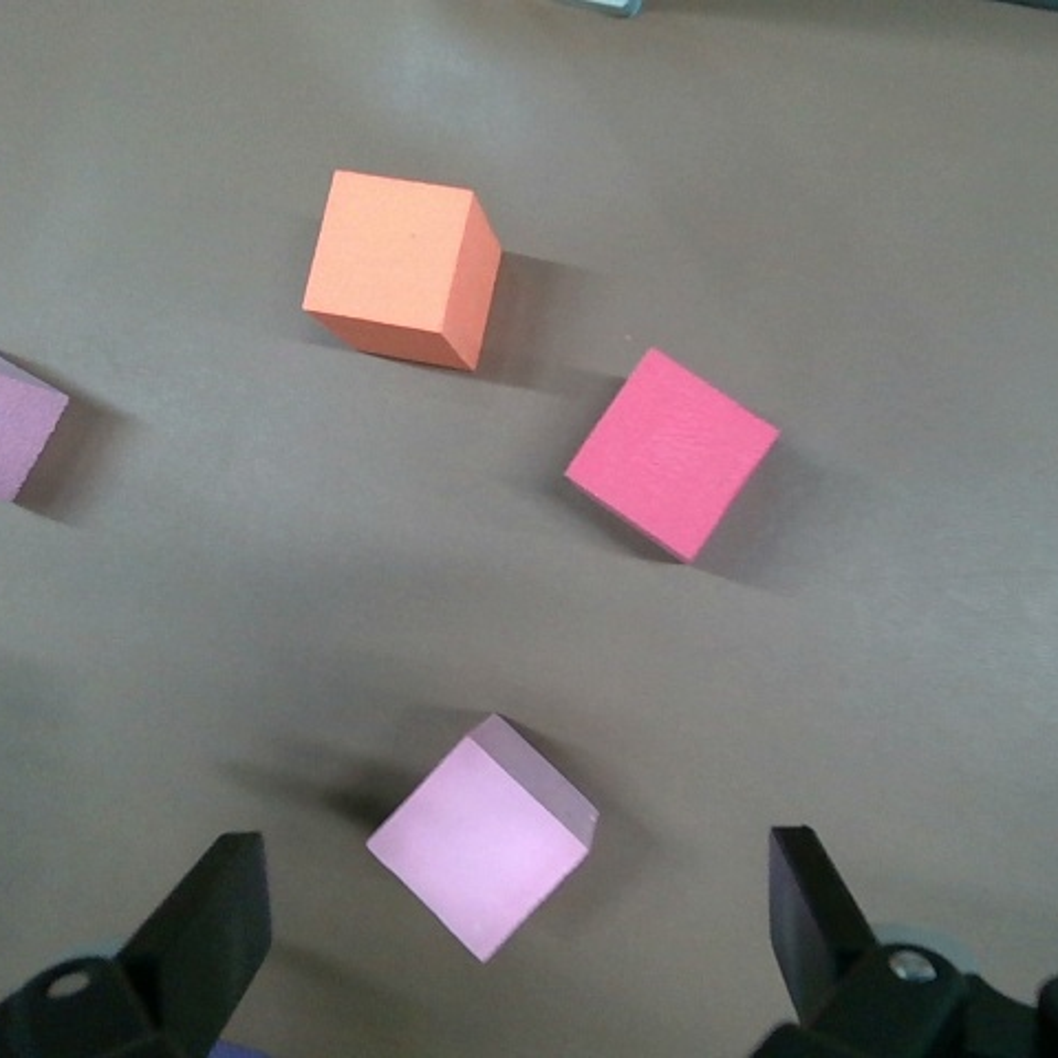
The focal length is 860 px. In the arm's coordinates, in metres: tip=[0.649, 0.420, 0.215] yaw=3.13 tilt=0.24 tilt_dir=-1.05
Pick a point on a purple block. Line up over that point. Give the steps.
Purple block: at (494, 827)
Where the gripper would land: (608, 709)
Gap right in the image ≈ -0.039 m
Gap up in the image ≈ -0.037 m
Image right, in the arm's axes = (cos(yaw), sin(yaw)) = (cos(3.13), sin(3.13)) = (-1.000, 0.012)
Image up, in the arm's axes = (-sin(yaw), cos(yaw)) = (-0.012, -1.000)
Move = gap right * image right + gap up * image up = -0.039 * (-1.000, 0.012) + (-0.037) * (-0.012, -1.000) = (0.039, 0.037) m
Target = tip + move = (0.649, 0.420) + (0.039, 0.037) = (0.688, 0.457) m
Distance to move = sqrt(0.039^2 + 0.037^2) = 0.054 m
Lined up before the move (within 0.02 m)? 0.054 >= 0.02, so no
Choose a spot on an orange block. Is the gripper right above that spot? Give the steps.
Orange block: at (402, 281)
Where the gripper would land: (608, 709)
Gap right in the image ≈ -0.074 m
Gap up in the image ≈ 0.175 m
Image right, in the arm's axes = (cos(yaw), sin(yaw)) = (cos(3.13), sin(3.13)) = (-1.000, 0.012)
Image up, in the arm's axes = (-sin(yaw), cos(yaw)) = (-0.012, -1.000)
Move = gap right * image right + gap up * image up = -0.074 * (-1.000, 0.012) + 0.175 * (-0.012, -1.000) = (0.072, -0.176) m
Target = tip + move = (0.649, 0.420) + (0.072, -0.176) = (0.721, 0.244) m
Distance to move = sqrt(0.072^2 + (-0.176)^2) = 0.190 m
Lined up (within 0.02 m)? 0.190 >= 0.02, so no
